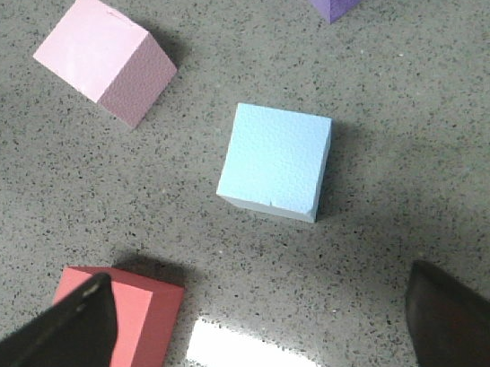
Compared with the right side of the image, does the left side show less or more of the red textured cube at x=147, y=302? More.
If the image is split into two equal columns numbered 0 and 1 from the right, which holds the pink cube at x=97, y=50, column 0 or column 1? Column 1.
